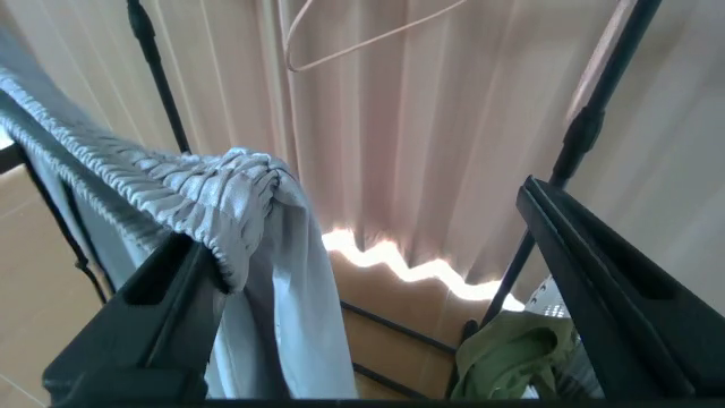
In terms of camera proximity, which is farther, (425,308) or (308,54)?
(425,308)

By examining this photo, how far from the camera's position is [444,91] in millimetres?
795

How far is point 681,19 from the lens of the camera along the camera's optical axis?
0.59 meters

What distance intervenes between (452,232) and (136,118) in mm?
1061

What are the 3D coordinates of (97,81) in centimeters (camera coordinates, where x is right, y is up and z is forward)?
(-79.7, 37.1, 110.3)

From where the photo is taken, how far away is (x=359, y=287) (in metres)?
1.11

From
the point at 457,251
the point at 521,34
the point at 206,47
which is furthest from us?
the point at 457,251

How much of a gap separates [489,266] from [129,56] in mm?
1181

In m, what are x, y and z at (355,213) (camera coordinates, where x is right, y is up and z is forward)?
(-0.020, -0.030, 1.138)

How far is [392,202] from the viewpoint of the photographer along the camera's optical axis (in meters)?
1.09

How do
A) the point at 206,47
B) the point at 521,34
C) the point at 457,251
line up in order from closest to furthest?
the point at 521,34 → the point at 206,47 → the point at 457,251

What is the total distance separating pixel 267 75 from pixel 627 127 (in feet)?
2.63

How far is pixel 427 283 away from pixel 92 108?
1.24 m

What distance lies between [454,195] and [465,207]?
0.176 feet

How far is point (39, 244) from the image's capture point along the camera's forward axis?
1198 mm

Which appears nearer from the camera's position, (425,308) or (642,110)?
(642,110)

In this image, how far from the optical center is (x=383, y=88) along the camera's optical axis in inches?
32.46

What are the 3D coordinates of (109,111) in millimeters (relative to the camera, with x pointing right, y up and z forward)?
(-828, 303, 1198)

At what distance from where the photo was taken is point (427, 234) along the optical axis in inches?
44.42

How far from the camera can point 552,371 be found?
1.623ft

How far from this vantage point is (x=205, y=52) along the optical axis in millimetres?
898

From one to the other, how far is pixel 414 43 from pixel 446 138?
0.772ft

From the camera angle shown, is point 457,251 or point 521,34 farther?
point 457,251
